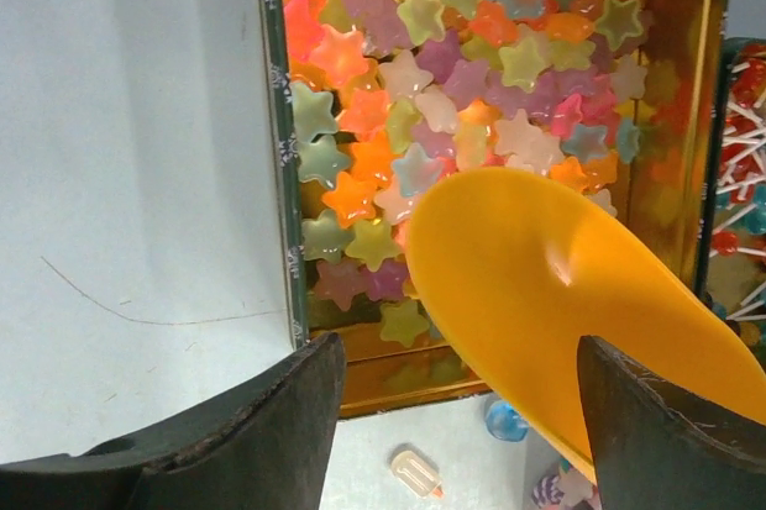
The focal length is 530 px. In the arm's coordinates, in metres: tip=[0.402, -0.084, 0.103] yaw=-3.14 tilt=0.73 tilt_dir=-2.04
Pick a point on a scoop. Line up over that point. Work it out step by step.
Scoop: pixel (538, 275)
Spot straight below the gripper: (454, 347)
Gap right in the image ≈ 0.030 m
Gap up in the image ≈ 0.017 m
Image right, in the arm's axes = (cos(yaw), sin(yaw)) = (cos(-3.14), sin(-3.14)) = (-1.000, -0.002)
Image up, in the arm's axes = (-sin(yaw), cos(yaw)) = (0.002, -1.000)
Move = gap right × image right + gap up × image up = 0.030 × (-1.000, -0.002) + 0.017 × (0.002, -1.000) = (-0.030, -0.017) m
New position = tip + move = (0.402, -0.084) + (-0.030, -0.017) = (0.372, -0.101) m
Length of the move = √((-0.030)² + (-0.017)²) = 0.034 m
Lined up before moving (within 0.02 m)? 0.034 ≥ 0.02, so no
